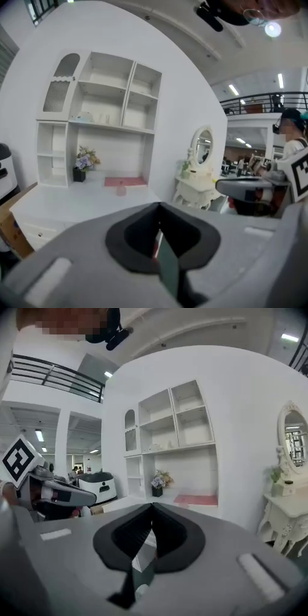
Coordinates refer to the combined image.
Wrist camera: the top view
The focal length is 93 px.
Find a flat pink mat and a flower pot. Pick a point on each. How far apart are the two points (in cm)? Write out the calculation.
Flat pink mat: at (126, 182), depth ~ 90.8 cm
Flower pot: at (81, 164), depth ~ 66.7 cm
Offset across the image ~ 38.1 cm
Depth offset = 90.8 - 66.7 = 24.1 cm
Distance = sqrt(offset across the image**2 + depth offset**2) = sqrt(38.1**2 + 24.1**2) = 45.1 cm
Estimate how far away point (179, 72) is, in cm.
98.8
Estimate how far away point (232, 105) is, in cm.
223.8
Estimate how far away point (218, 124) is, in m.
1.628
